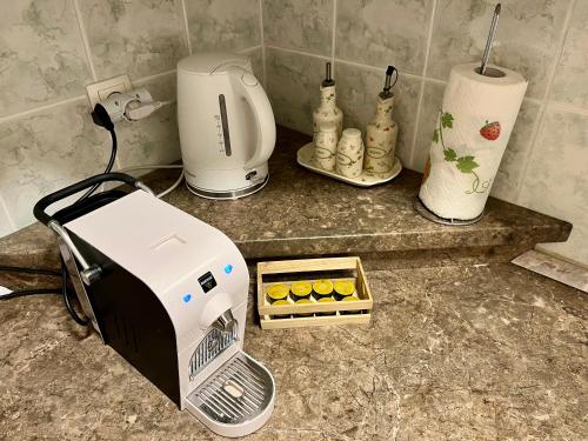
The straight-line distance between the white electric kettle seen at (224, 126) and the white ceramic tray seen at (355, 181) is 25.6 centimetres.
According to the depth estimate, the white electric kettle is 107.7 centimetres from the camera.
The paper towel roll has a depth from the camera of 100.5 centimetres.
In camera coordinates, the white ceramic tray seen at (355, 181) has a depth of 118.2 centimetres.
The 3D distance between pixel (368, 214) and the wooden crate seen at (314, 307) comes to 21.6 centimetres.
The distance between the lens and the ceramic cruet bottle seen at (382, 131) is 115.2 centimetres.
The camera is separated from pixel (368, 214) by 112.6 centimetres.
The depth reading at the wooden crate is 98.7 centimetres.
